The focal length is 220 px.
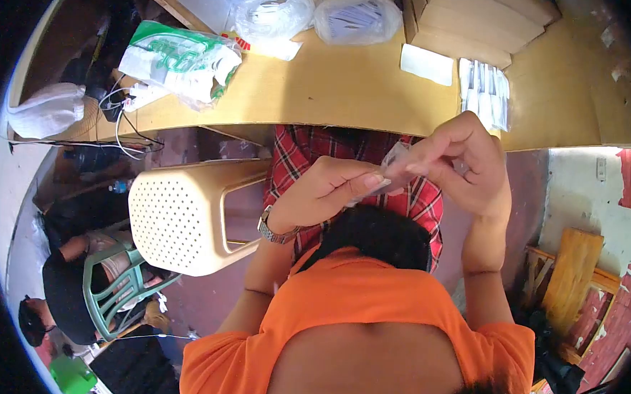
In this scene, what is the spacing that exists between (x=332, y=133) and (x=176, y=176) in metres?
0.432

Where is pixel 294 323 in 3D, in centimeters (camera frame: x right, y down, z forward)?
(-2.2, 12.5, 19.2)

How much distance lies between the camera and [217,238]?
1.560 feet

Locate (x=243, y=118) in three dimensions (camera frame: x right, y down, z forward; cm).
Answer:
(-16.1, -17.4, 45.4)

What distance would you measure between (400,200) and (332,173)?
0.287m

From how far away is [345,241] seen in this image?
426 millimetres

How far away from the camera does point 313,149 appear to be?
565mm

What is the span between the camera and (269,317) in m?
0.211

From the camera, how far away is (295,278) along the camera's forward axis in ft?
0.881

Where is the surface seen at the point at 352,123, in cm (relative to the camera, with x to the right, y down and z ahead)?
(7.5, -15.1, 42.8)

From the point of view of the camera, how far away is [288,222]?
24.2cm

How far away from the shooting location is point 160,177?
447 millimetres

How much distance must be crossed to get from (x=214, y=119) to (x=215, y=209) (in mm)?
210

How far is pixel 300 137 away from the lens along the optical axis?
1.782ft

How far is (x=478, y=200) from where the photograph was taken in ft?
0.454
